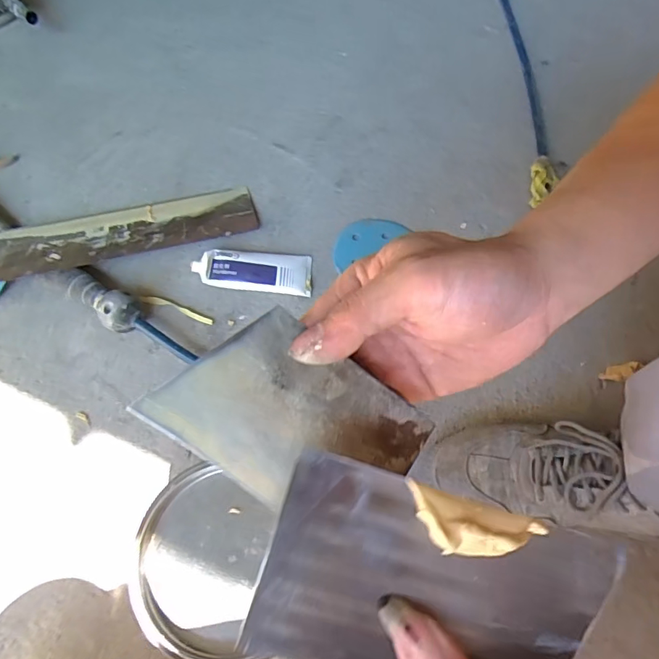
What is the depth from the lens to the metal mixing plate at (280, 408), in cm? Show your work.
Edges: (228, 339), (407, 473)
Real size across the line of sight: about 10.0 cm
Size in the image = sqrt((407 - 228)^2 + (473 - 339)^2) = 224 px
Focal length: about 470 px
Depth = focal length * real size / size in the image = 470 * 10.0 / 224 = 21.0 cm
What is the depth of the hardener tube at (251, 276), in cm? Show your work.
Edges: (191, 268), (311, 276)
Real size across the line of sight: about 14.6 cm
Size in the image = sqrt((311 - 191)^2 + (276 - 268)^2) = 120 px
Depth = focal length * real size / size in the image = 470 * 14.6 / 120 = 57.2 cm
